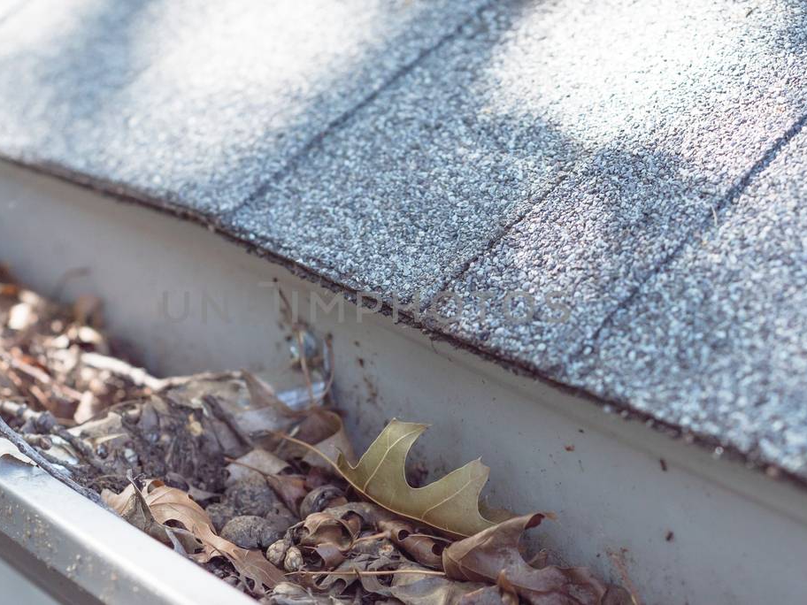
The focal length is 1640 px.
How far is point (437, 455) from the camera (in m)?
0.646
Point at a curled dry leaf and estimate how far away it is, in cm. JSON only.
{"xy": [428, 499], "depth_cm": 60.2}
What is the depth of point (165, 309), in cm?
77.0
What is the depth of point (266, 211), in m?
0.669
